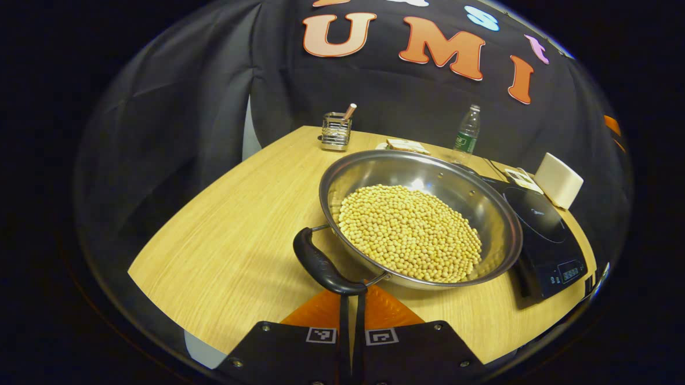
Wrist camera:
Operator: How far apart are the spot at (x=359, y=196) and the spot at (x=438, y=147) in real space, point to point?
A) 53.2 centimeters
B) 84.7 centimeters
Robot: A
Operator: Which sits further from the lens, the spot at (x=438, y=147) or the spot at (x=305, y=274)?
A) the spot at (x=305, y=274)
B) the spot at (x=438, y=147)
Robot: B
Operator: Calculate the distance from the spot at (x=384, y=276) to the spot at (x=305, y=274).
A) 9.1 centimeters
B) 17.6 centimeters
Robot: A
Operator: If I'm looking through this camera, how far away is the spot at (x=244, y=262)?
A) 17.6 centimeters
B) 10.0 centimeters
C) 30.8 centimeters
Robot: A
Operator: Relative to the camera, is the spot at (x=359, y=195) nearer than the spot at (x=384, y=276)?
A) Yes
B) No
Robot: B
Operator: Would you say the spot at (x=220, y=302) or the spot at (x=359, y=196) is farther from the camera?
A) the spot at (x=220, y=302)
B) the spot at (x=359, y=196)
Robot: B
